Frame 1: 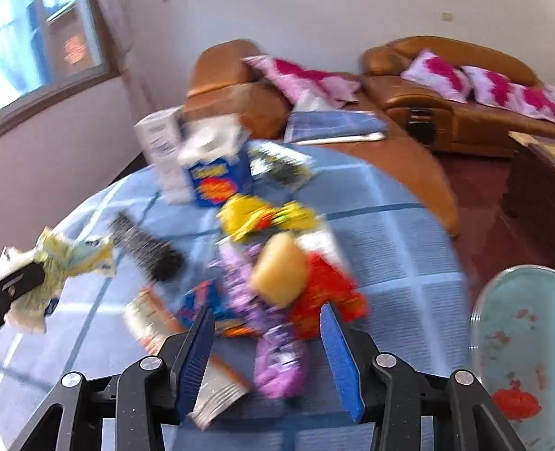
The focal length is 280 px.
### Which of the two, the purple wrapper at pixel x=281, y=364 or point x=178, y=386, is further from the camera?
the purple wrapper at pixel x=281, y=364

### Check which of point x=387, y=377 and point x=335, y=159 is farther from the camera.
point x=335, y=159

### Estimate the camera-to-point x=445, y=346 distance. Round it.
roughly 6 in

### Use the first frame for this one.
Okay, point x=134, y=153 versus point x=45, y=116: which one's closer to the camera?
point x=45, y=116

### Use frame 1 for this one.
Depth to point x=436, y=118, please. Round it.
roughly 57 in

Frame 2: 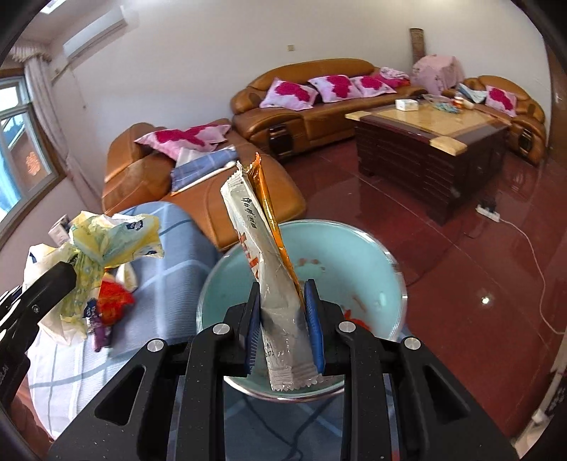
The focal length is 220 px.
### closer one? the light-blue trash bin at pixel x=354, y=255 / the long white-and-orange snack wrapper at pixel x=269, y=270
the long white-and-orange snack wrapper

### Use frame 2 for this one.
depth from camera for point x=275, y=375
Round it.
roughly 4 in

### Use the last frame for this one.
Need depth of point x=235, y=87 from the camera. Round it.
roughly 83 in

